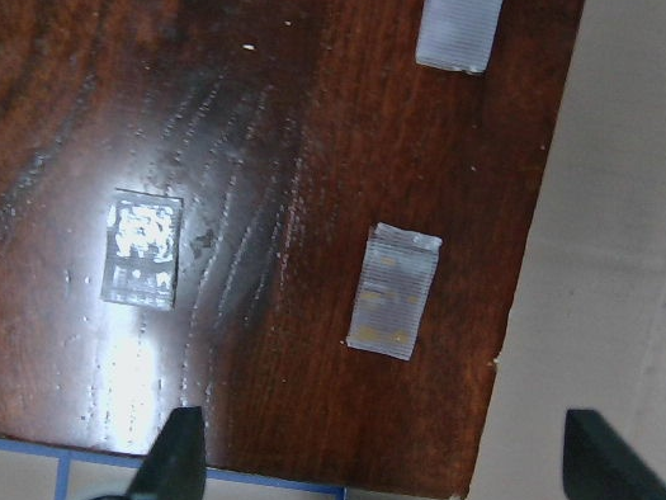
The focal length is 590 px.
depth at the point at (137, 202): 25.9 cm.
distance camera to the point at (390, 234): 26.9 cm.
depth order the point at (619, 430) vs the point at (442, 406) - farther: The point at (619, 430).
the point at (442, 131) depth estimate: 26.3 cm.
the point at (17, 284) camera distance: 26.4 cm.
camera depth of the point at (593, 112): 44.6 cm.
